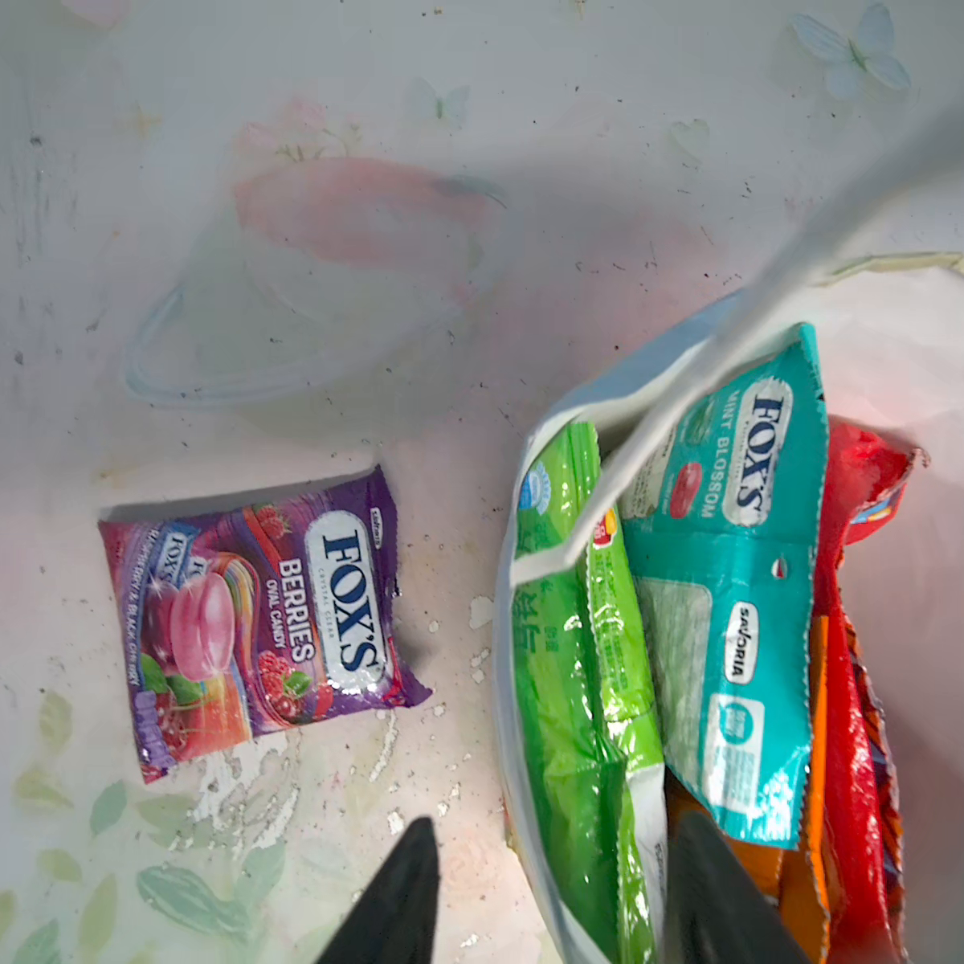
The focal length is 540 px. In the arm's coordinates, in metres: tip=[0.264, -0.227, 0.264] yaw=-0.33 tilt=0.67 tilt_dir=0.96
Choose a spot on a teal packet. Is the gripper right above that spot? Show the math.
Teal packet: pixel (722, 500)
Where the gripper would land: (515, 752)
Error right in the picture ~ 0.055 m
Error up in the picture ~ 0.063 m
Picture right, in the arm's axes = (cos(yaw), sin(yaw)) = (cos(-0.33), sin(-0.33)) = (0.946, -0.324)
Picture up, in the arm's axes = (-sin(yaw), cos(yaw)) = (0.324, 0.946)
Move = error right * picture right + error up * picture up = 0.055 * (0.946, -0.324) + 0.063 * (0.324, 0.946) = (0.072, 0.042) m
Goal = tip + move = (0.264, -0.227) + (0.072, 0.042) = (0.336, -0.185) m
Length of the move = sqrt(0.072**2 + 0.042**2) = 0.083 m
Lined up (within 0.02 m)? 0.083 >= 0.02, so no
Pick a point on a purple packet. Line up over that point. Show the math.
Purple packet: pixel (256, 594)
Where the gripper would land: (515, 752)
Error right in the picture ~ -0.119 m
Error up in the picture ~ 0.045 m
Picture right, in the arm's axes = (cos(yaw), sin(yaw)) = (cos(-0.33), sin(-0.33)) = (0.946, -0.324)
Picture up, in the arm's axes = (-sin(yaw), cos(yaw)) = (0.324, 0.946)
Move = error right * picture right + error up * picture up = -0.119 * (0.946, -0.324) + 0.045 * (0.324, 0.946) = (-0.098, 0.081) m
Goal = tip + move = (0.264, -0.227) + (-0.098, 0.081) = (0.166, -0.146) m
Length of the move = sqrt((-0.098)**2 + 0.081**2) = 0.127 m
Already lined up (within 0.02 m)? 0.127 >= 0.02, so no
